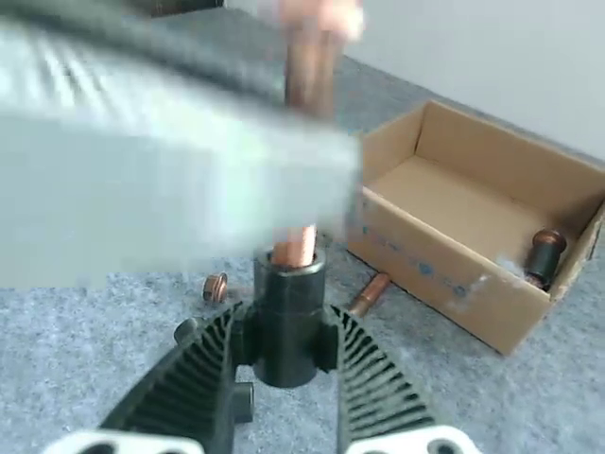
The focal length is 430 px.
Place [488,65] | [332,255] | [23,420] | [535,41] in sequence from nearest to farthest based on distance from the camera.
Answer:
[23,420] < [332,255] < [535,41] < [488,65]

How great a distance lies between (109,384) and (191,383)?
15.0 centimetres

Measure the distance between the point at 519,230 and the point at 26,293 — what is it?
32.6 centimetres

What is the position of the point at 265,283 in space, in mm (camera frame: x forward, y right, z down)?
(106, -12, 14)

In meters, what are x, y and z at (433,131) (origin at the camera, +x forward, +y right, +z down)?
(0.362, 0.102, -0.081)

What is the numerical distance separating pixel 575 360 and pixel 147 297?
245 mm

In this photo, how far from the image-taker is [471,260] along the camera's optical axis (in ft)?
0.713

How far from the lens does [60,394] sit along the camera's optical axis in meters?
0.204

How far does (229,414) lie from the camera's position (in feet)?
0.294

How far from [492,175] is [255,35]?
410mm

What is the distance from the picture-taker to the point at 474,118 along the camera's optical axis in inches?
13.21

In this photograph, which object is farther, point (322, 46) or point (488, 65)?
point (488, 65)

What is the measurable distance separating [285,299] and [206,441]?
0.037 m

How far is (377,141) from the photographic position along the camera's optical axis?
32.0cm

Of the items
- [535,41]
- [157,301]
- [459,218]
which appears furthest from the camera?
[535,41]

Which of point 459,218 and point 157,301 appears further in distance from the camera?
point 459,218

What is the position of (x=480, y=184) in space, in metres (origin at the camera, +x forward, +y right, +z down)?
(0.356, 0.139, -0.035)

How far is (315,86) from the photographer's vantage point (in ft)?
0.283

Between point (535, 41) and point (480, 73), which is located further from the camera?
point (480, 73)

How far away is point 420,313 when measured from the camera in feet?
0.835

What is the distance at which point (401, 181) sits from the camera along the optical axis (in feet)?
1.159

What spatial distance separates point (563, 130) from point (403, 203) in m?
0.214

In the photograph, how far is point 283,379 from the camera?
0.372 feet
